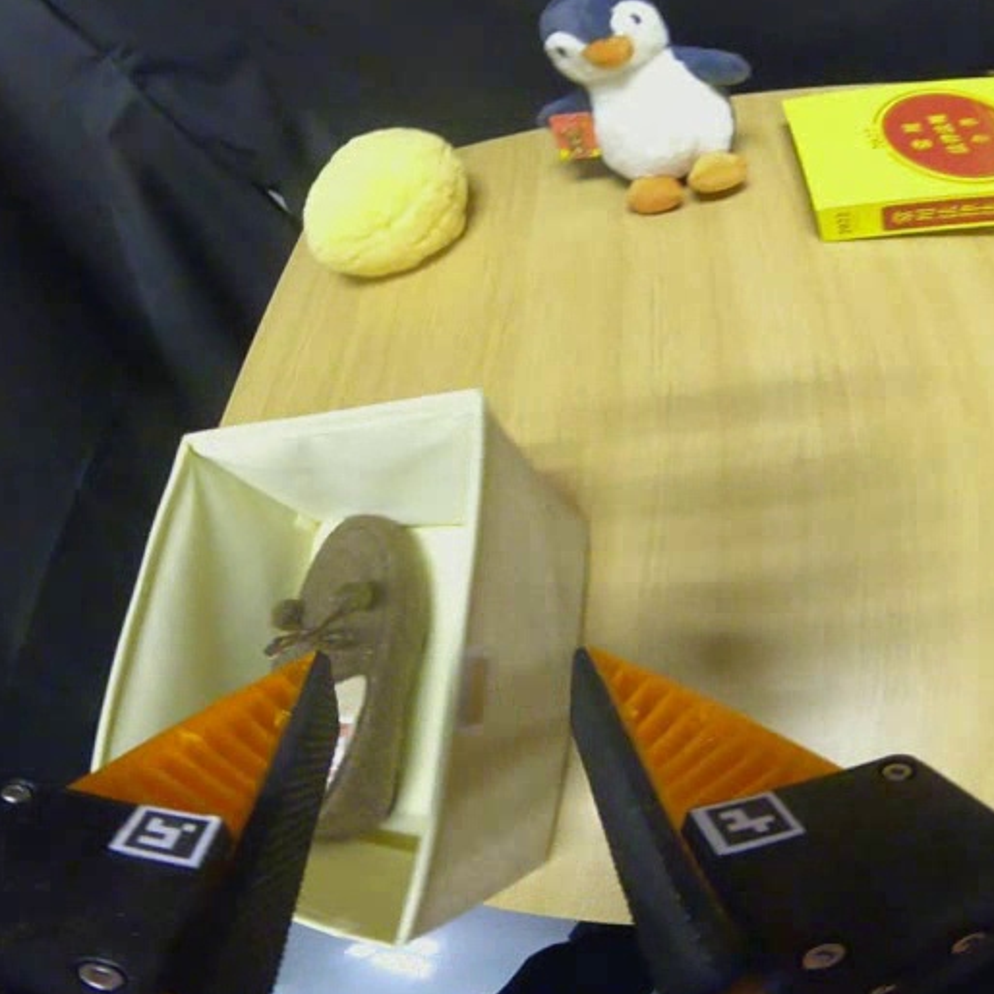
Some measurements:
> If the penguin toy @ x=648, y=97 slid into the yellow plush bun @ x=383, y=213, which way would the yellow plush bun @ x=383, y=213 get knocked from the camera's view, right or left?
Left
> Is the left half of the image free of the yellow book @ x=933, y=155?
Yes
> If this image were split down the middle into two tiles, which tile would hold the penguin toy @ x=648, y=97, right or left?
Right
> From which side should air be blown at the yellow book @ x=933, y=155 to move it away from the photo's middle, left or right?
Left
